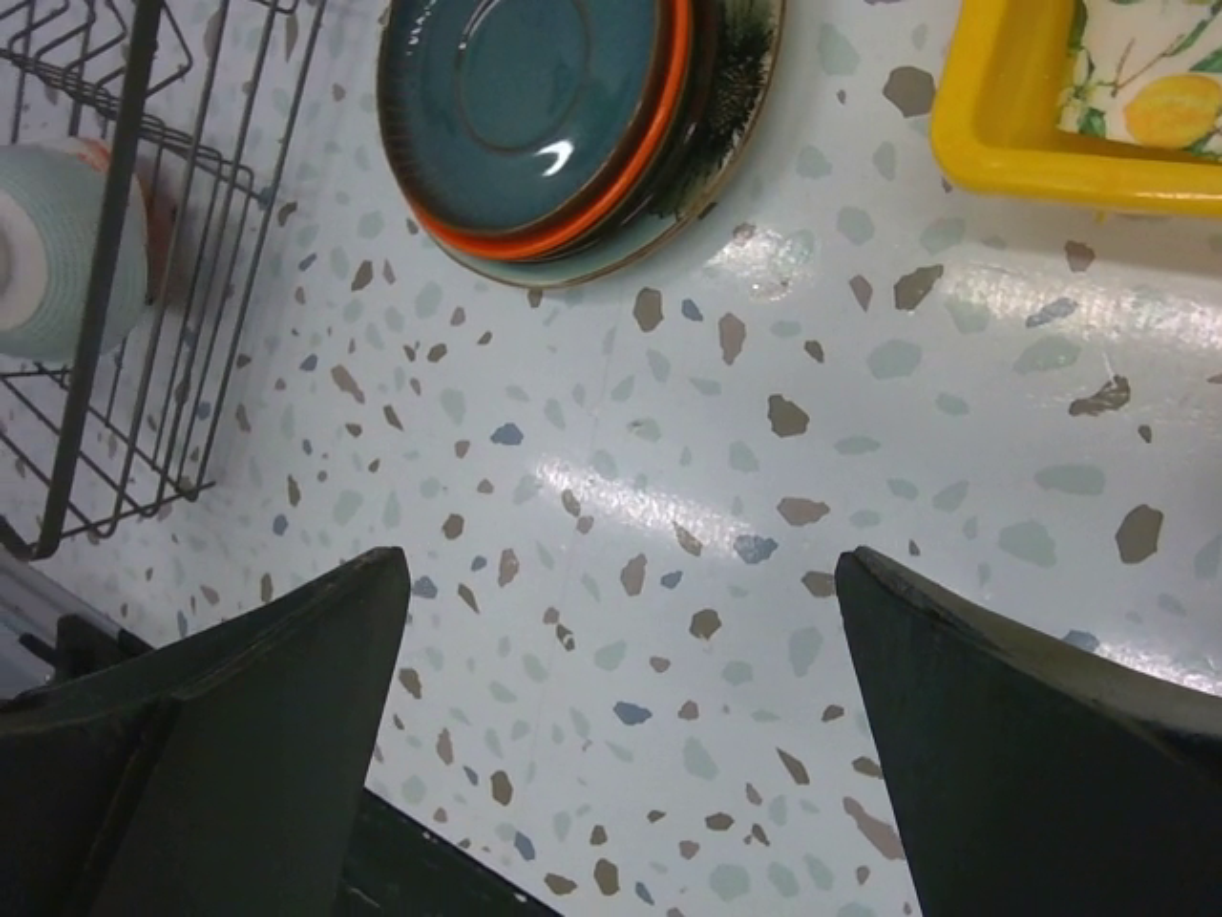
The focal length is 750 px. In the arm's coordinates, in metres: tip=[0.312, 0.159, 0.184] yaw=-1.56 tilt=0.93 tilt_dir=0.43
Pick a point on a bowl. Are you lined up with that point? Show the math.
Bowl: pixel (527, 109)
Spot straight below the gripper: (831, 495)
Gap right in the image ≈ -0.109 m
Gap up in the image ≈ 0.154 m
Image right, in the arm's axes = (cos(yaw), sin(yaw)) = (cos(-1.56), sin(-1.56)) = (0.011, -1.000)
Image up, in the arm's axes = (-sin(yaw), cos(yaw)) = (1.000, 0.011)
Move = gap right × image right + gap up × image up = -0.109 × (0.011, -1.000) + 0.154 × (1.000, 0.011) = (0.153, 0.111) m
New position = tip + move = (0.312, 0.159) + (0.153, 0.111) = (0.465, 0.270) m
Length of the move = √(0.153² + 0.111²) = 0.189 m
Lined up (within 0.02 m)? 0.189 ≥ 0.02, so no
